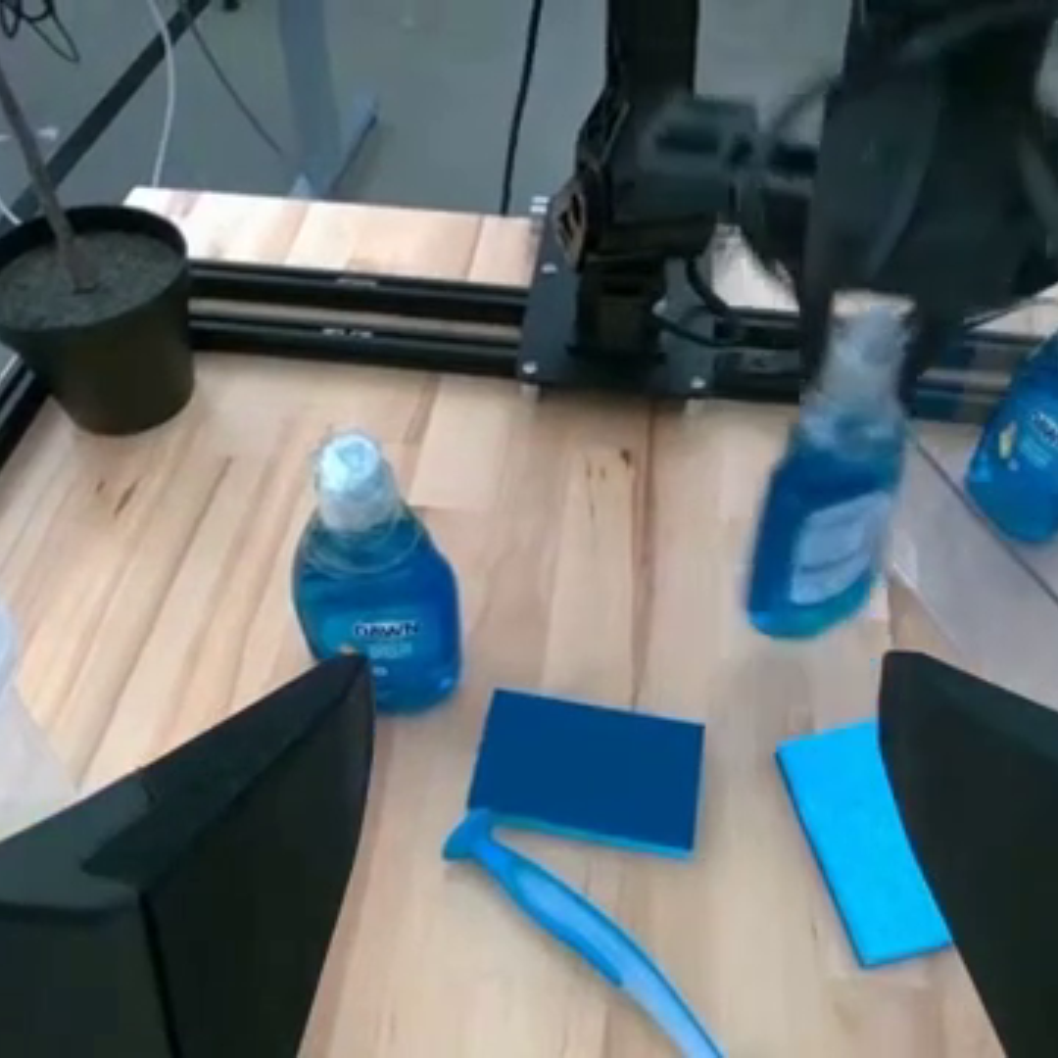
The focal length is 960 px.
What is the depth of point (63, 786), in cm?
43.2
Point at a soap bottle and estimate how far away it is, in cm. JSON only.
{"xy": [1053, 439], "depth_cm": 50.6}
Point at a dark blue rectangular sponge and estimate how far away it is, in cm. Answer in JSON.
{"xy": [589, 768], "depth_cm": 44.6}
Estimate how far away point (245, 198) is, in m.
0.75
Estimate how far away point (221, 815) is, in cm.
6.9
